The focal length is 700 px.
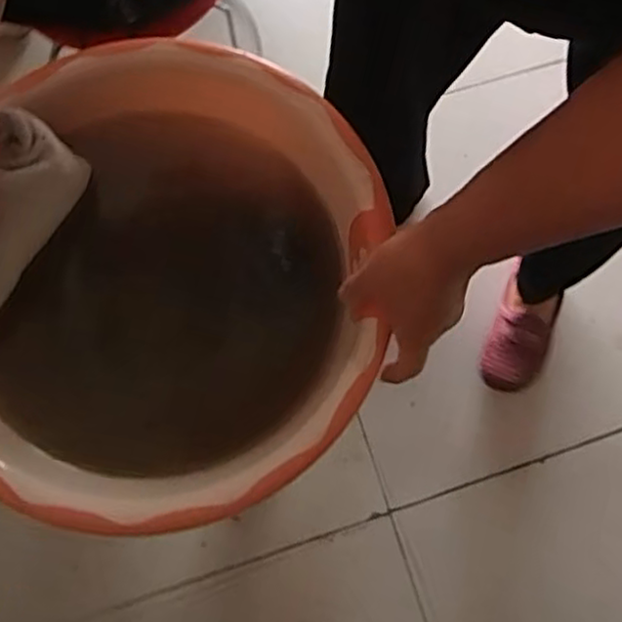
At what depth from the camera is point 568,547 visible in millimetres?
1155

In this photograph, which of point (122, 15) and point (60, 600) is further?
point (60, 600)

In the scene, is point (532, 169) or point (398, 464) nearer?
point (532, 169)

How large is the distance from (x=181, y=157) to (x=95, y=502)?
0.313 m

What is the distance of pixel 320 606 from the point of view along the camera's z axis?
1.016 metres

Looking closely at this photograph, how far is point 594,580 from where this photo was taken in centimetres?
113.1

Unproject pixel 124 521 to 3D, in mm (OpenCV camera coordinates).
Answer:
(-120, 134, 464)

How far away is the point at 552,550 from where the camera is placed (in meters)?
1.148

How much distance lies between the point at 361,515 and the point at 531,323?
1.241 feet

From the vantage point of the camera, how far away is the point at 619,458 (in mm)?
1207

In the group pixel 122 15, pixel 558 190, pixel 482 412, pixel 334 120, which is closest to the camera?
pixel 558 190

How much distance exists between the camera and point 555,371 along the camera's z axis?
1121mm

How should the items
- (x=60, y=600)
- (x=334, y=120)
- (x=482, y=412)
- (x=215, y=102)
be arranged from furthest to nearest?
1. (x=482, y=412)
2. (x=60, y=600)
3. (x=215, y=102)
4. (x=334, y=120)

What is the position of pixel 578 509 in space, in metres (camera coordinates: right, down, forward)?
(0.438, 0.321, 1.179)

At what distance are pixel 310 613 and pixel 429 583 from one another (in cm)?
17.2

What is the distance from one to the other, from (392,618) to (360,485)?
0.580 ft

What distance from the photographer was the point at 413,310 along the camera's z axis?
460mm

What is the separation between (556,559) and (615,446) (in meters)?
0.216

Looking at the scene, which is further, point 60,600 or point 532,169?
point 60,600

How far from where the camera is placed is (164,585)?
100.6 centimetres

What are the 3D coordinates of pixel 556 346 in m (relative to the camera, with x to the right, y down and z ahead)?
(0.395, 0.054, 1.133)

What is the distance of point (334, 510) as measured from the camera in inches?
41.37

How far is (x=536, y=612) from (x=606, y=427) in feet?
0.980
